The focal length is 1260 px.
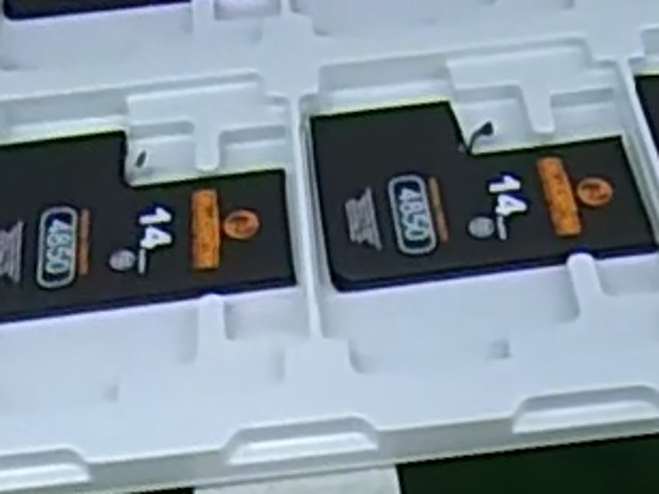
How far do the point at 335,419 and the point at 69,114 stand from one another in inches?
5.96

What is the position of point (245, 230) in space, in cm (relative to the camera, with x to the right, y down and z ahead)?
(-2.4, -0.5, 36.5)

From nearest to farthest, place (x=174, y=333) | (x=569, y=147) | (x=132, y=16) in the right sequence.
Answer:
(x=174, y=333), (x=569, y=147), (x=132, y=16)

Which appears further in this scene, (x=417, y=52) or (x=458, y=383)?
(x=417, y=52)

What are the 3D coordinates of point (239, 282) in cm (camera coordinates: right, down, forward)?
(-2.5, 1.0, 35.4)

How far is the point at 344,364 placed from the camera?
323 mm

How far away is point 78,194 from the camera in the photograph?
38.0cm

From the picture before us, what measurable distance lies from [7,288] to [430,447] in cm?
13.1

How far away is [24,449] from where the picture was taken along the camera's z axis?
31.4 centimetres

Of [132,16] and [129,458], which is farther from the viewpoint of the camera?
[132,16]

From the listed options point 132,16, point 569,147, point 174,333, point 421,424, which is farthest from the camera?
point 132,16

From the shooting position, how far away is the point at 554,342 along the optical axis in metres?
0.325

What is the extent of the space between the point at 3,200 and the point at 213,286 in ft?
0.246

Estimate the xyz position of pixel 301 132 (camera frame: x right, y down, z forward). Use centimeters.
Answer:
(-0.9, -3.5, 38.7)

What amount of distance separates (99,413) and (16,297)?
2.09 inches

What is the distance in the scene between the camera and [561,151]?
0.377m

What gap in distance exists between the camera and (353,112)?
1.291ft

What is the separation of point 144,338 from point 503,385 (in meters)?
0.098

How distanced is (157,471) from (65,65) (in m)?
0.164

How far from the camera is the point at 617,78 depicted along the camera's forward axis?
1.272 ft

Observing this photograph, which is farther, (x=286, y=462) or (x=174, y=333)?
(x=174, y=333)

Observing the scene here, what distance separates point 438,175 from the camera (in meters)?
0.373

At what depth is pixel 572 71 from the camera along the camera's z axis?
0.393m
